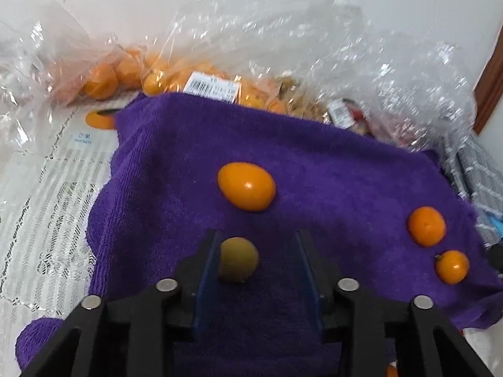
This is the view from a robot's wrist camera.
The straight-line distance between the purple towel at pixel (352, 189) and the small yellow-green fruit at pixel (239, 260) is 0.152 m.
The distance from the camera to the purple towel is 0.240 m.
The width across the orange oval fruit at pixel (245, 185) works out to 0.041 m.
